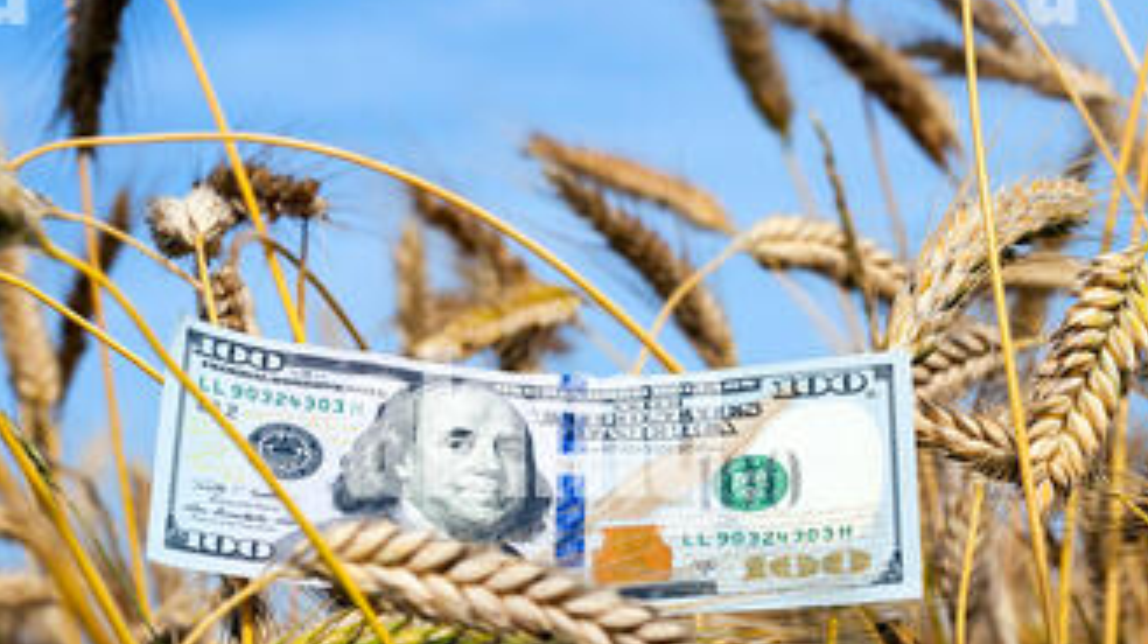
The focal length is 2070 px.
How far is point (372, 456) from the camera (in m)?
0.442
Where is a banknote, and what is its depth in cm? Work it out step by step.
Position in the image: (554, 470)
Edges: (162, 442), (911, 491)
Apparent span = √((911 − 162)² + (491 − 442)²) = 751 px
True span ≈ 15.7 cm
Depth = focal length × true span ÷ apparent span = 2070 × 15.7 ÷ 751 = 43.3 cm
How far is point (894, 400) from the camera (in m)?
0.419
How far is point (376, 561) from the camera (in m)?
0.354
